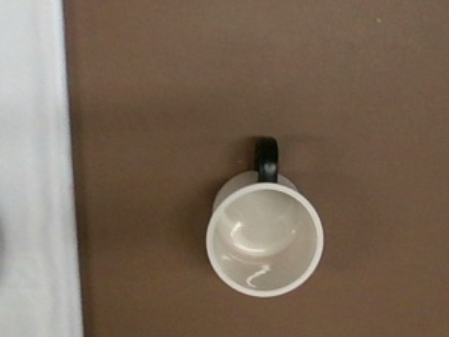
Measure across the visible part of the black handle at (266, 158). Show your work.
Actual size ~ 4.0 cm
Edges: (265, 181), (268, 137)
Size in the image = sqrt((268 - 265)**2 + (181 - 137)**2) = 44 px
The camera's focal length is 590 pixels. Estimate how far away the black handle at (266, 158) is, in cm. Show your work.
Depth = focal length * actual size / size in the image = 590 * 4.0 / 44 = 53.6 cm
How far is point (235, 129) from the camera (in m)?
0.544
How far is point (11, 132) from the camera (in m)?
0.543
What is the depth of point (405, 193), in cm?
55.5
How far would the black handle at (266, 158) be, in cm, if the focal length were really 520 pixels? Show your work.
Depth = focal length * actual size / size in the image = 520 * 4.0 / 44 = 47.3 cm
